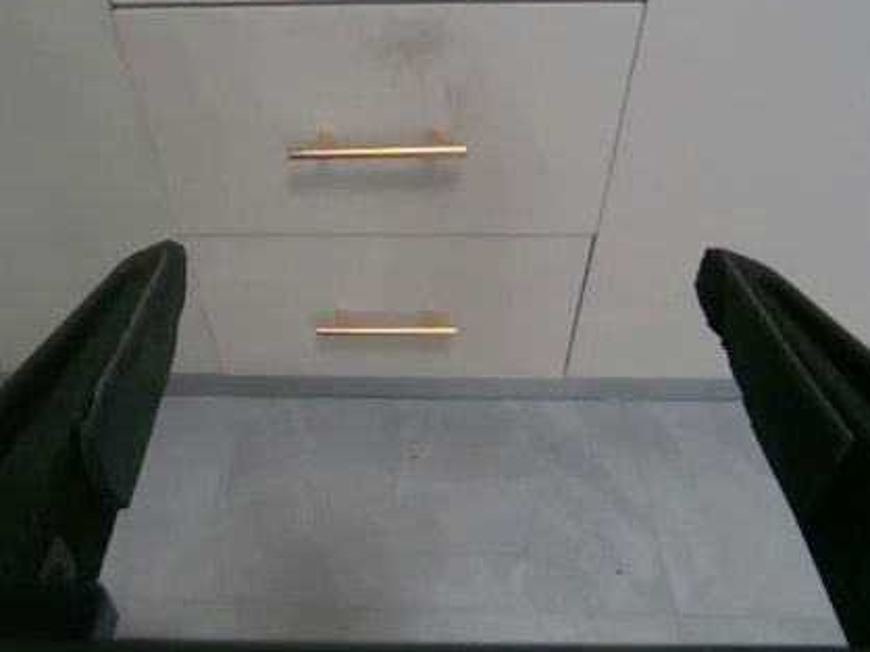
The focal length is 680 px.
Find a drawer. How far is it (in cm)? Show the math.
Pixel: (504, 76)
Endpoints: (146, 117), (619, 117)
Size in the image = 619 - 146 = 473 px
Actual size ~ 40.3 cm
Distance from the camera = focal length * actual size / size in the image = 680 * 40.3 / 473 = 57.9 cm
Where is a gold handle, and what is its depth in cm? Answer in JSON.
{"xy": [438, 148], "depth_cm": 58.5}
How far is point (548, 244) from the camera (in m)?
0.683
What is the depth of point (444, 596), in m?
0.721
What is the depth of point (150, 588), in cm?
72.2
